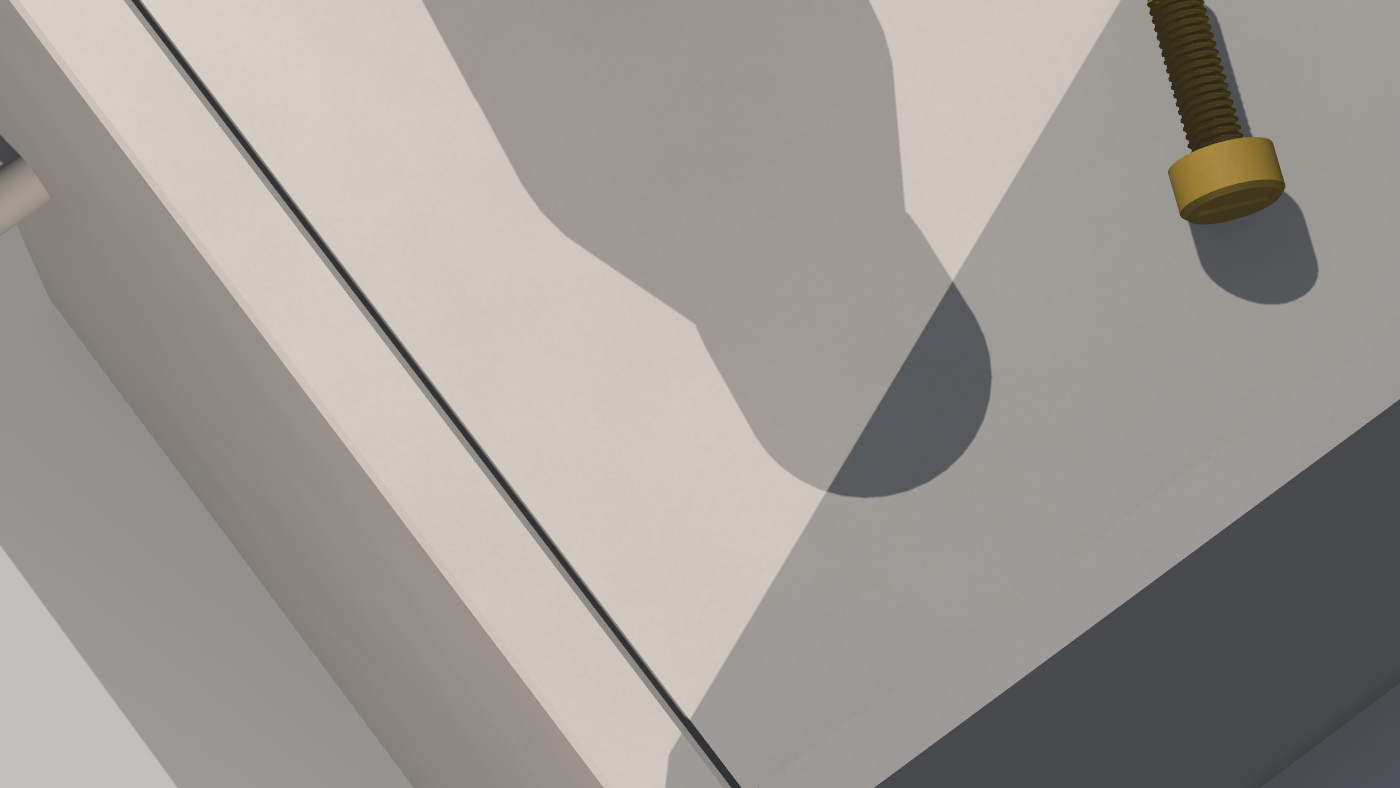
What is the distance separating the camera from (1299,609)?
2.756 feet

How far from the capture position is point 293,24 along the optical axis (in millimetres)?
744

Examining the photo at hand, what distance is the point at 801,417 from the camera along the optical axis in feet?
2.387

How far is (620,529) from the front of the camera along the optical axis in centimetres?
72.3

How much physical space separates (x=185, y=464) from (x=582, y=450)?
0.290 metres

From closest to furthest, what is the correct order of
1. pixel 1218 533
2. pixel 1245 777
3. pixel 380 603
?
pixel 1218 533, pixel 380 603, pixel 1245 777

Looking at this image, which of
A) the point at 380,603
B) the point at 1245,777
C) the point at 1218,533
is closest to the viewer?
the point at 1218,533

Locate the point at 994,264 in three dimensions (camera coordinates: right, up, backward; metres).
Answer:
(0.041, 0.018, -0.734)

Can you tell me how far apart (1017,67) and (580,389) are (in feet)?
0.256

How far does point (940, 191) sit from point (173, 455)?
1.033 ft

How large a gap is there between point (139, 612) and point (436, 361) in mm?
310

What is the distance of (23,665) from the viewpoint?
1.025m

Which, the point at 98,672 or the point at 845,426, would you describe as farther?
the point at 98,672

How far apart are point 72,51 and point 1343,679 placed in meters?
0.314

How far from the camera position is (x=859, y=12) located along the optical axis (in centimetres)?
74.4

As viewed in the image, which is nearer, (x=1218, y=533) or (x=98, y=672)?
(x=1218, y=533)

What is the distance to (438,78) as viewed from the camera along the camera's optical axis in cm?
74.2

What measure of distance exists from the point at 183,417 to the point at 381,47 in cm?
20.9

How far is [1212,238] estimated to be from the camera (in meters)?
0.734

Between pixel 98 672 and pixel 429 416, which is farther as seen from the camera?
pixel 98 672

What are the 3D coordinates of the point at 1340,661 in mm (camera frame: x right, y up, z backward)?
(114, -48, -931)

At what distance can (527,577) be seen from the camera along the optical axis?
72.2cm

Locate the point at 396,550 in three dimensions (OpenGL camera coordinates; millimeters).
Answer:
(-44, -23, -758)
